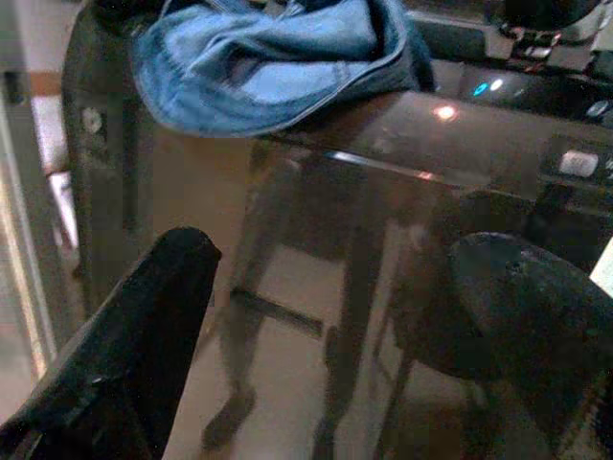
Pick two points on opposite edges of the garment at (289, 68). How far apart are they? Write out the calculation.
Physical size ≈ 21.2 cm
Edge pixels: (132, 68), (431, 68)
Size in pixels = 431 - 132 = 299 px
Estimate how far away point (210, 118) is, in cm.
24.7
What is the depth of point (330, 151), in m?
0.27
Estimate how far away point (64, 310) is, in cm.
43.7
